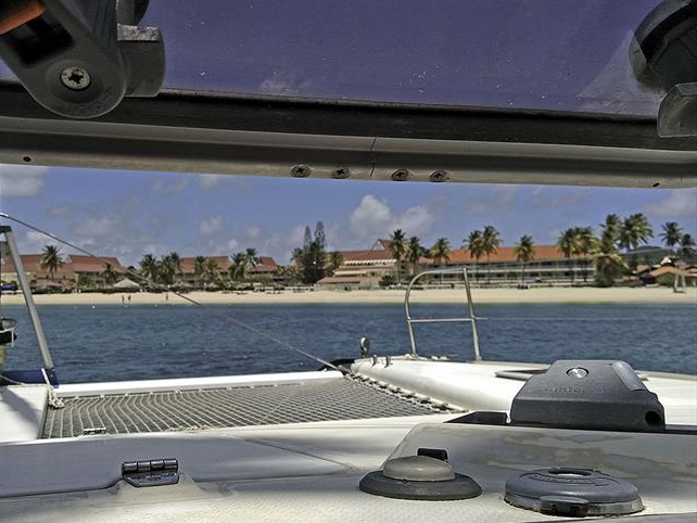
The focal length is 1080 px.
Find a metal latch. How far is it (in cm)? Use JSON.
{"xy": [150, 472], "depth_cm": 155.5}
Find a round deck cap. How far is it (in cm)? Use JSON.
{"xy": [572, 493], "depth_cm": 131.3}
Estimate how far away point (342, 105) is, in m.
1.572
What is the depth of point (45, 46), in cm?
125.0
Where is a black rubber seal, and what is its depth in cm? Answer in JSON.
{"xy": [420, 487], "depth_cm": 139.5}
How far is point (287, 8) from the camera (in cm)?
145.2
